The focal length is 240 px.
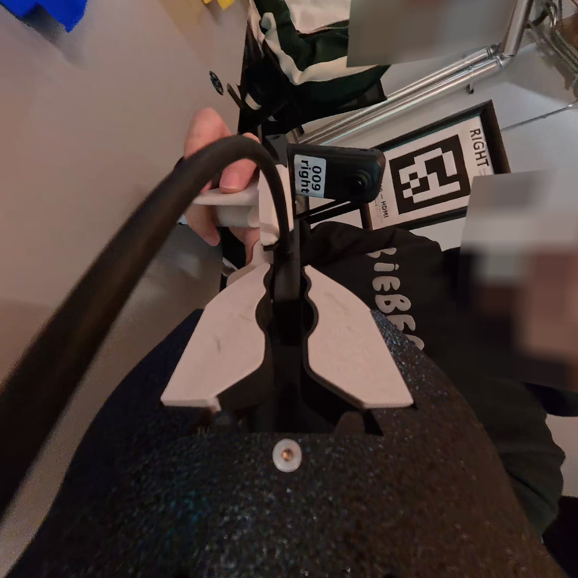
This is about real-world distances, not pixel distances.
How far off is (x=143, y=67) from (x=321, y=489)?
0.416 metres

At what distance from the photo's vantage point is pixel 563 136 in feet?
7.553

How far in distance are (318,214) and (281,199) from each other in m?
0.651

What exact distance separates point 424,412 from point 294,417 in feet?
1.007

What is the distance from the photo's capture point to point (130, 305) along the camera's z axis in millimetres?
219

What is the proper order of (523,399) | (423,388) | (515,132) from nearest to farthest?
(423,388) < (523,399) < (515,132)

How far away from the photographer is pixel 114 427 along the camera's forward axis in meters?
0.057

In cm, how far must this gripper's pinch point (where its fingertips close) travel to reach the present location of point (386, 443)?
10.4

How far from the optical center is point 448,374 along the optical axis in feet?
1.100

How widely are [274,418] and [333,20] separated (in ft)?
3.534

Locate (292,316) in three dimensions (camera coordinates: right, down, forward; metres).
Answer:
(0.002, 0.014, 0.118)

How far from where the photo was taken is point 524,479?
0.281 metres

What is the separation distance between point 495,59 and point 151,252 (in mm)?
4411

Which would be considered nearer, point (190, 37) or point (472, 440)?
point (472, 440)

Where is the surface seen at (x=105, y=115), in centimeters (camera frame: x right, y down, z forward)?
(-17.4, -16.4, 22.9)

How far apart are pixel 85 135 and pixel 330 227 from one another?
0.374 metres

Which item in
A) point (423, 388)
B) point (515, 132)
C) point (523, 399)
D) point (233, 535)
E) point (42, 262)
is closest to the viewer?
point (233, 535)

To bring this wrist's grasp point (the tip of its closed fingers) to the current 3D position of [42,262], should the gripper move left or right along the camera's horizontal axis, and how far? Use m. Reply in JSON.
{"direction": "left", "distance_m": 0.171}

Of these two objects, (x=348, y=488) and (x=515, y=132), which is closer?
(x=348, y=488)

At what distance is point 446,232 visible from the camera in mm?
2358

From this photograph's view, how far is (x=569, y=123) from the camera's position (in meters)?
2.312

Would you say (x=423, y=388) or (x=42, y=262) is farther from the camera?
(x=42, y=262)

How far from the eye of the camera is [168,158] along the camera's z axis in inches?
11.49

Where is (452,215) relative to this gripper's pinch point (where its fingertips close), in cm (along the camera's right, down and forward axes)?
(37.4, -15.7, 41.2)

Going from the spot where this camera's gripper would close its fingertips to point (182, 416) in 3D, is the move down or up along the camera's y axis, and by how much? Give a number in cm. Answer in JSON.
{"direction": "down", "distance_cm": 4.2}

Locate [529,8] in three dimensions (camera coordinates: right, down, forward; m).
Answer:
(2.293, -2.671, 2.310)

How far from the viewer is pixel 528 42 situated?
2.785 metres
